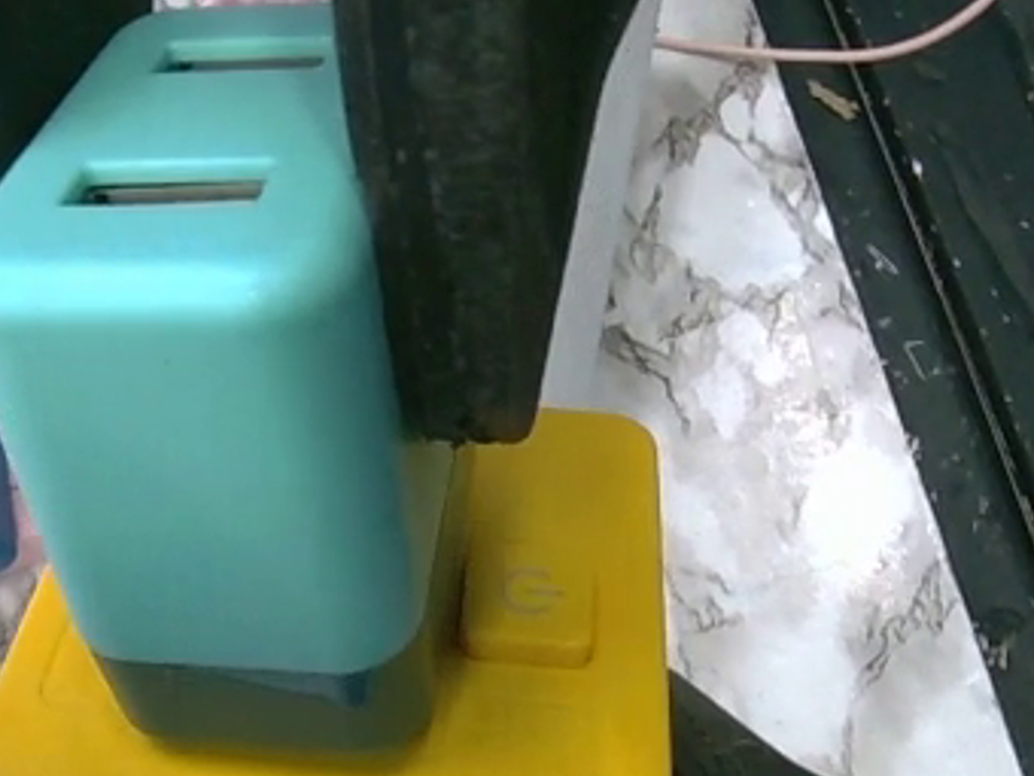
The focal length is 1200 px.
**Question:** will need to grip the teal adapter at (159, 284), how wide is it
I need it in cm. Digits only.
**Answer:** 2.4

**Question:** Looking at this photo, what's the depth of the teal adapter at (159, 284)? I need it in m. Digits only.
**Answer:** 0.065

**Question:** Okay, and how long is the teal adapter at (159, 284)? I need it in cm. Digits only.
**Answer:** 5.3

